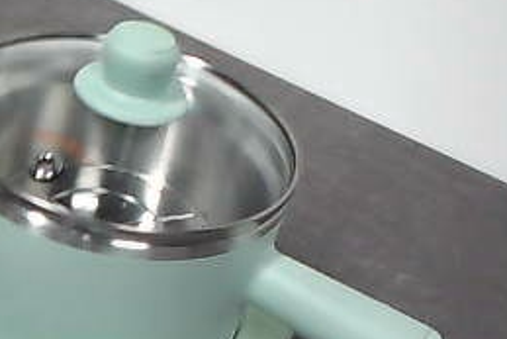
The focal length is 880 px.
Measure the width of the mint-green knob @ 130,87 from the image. 4.2cm
